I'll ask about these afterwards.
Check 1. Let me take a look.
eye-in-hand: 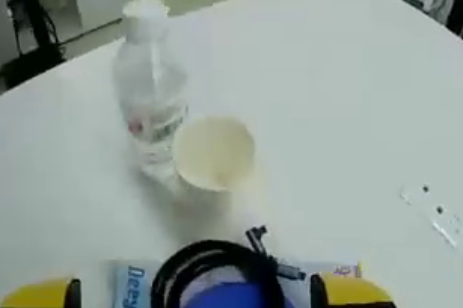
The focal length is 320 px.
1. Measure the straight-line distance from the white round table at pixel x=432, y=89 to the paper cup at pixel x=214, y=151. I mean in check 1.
It comes to 17.3 inches.
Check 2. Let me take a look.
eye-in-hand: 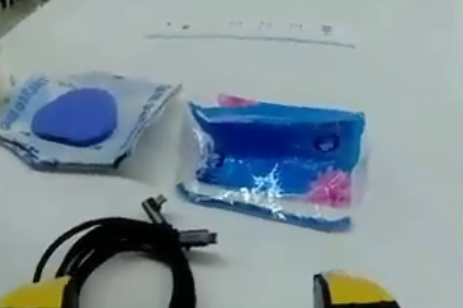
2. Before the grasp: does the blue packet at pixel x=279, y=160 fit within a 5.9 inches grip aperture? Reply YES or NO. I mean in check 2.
YES
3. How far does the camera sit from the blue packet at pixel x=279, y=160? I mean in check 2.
The camera is 9.1 inches from the blue packet at pixel x=279, y=160.
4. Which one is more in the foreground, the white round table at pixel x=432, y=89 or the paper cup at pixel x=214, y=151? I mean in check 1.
It's the paper cup.
